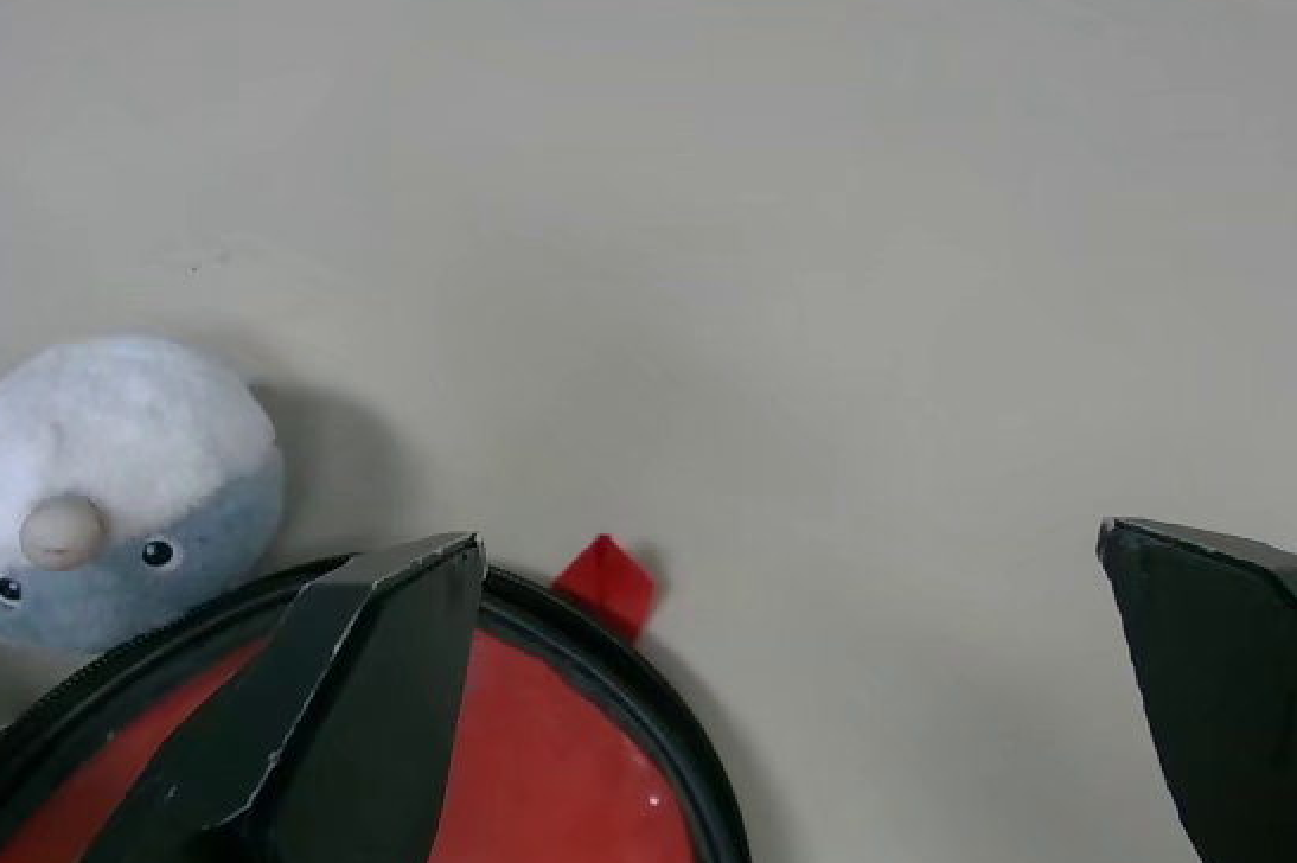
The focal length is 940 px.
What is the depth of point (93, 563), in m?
0.207
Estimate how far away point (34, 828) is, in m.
0.209
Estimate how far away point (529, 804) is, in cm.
21.4
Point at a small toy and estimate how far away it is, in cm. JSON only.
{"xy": [91, 496], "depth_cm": 20.7}
